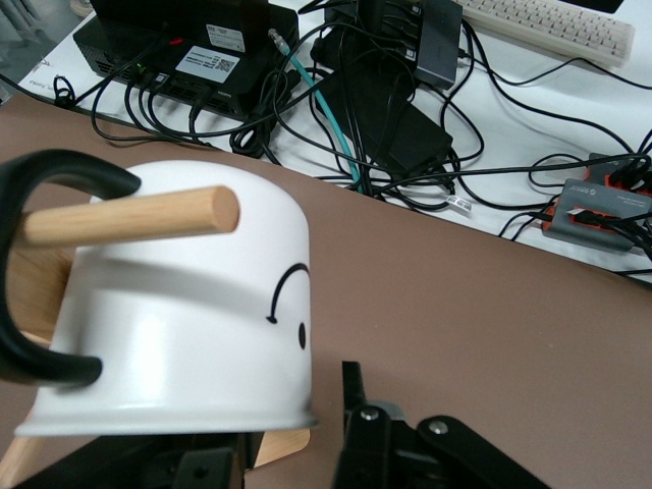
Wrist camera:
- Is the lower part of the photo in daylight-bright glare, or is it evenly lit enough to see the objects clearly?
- Evenly lit and clear
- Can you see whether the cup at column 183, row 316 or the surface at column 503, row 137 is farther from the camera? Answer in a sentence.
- That's the surface at column 503, row 137.
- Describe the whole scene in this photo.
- A white object with a simple face drawn on it sits close to the camera over a brown surface, with a black curved handle and pale wooden rods beside it. Black gripper parts show at the bottom edge. Behind it, a white table holds black electronic boxes, many tangled cables and part of a light keyboard.
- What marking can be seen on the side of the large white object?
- A simple black line-drawn face
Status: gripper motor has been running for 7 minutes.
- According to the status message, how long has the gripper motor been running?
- The gripper motor has been running for 7 minutes.
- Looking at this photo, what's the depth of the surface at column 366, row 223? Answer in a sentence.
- The depth is 46.1 centimetres.
